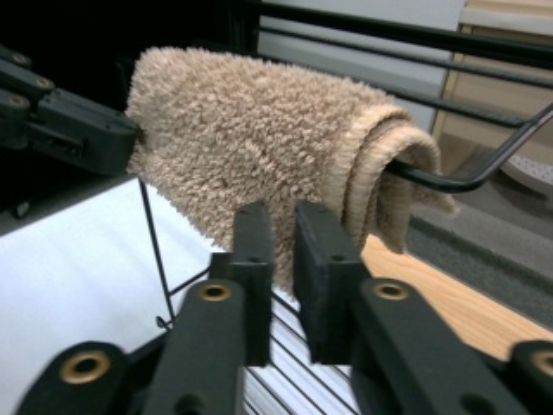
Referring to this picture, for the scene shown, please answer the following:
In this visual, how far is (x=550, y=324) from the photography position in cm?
111.8

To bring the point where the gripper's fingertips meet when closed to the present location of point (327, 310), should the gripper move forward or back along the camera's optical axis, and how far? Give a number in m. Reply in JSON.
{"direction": "back", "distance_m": 0.034}

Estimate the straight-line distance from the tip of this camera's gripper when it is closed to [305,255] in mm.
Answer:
25

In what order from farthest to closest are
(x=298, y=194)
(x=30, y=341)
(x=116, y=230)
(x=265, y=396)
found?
(x=116, y=230), (x=30, y=341), (x=265, y=396), (x=298, y=194)

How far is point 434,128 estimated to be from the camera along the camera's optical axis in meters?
1.370

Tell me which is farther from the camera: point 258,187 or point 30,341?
point 30,341

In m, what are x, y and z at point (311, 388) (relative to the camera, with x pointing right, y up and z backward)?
(0.030, -0.156, -0.327)

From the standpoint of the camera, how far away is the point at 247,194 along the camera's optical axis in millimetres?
140

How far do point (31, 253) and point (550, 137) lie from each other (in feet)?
4.402

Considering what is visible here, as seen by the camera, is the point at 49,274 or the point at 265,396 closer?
the point at 265,396

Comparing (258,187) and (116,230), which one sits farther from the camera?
(116,230)

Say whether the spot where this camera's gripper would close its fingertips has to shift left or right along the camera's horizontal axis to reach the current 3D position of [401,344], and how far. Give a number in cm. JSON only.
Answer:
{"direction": "right", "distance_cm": 1.8}

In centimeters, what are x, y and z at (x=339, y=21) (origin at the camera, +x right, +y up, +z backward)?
(17.7, 52.6, -107.4)

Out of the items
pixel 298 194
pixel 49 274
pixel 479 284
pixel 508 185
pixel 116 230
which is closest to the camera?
pixel 298 194

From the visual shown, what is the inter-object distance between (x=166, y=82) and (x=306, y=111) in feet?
0.219

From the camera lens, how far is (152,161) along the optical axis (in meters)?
0.169

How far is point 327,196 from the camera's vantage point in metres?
0.132

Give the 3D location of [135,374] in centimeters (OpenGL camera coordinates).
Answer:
(-2.2, -2.6, -5.7)

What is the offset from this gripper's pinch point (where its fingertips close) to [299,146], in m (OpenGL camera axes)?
(0.008, 0.028, -0.021)

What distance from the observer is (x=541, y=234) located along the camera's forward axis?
1.417 metres

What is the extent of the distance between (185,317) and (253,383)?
11.75 inches

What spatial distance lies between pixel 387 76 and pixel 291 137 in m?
1.369

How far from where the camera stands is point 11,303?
38.3 cm

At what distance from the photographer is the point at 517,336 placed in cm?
39.7

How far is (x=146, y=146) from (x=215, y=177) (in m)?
0.044

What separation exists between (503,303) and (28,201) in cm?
176.0

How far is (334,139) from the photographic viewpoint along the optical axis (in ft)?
0.426
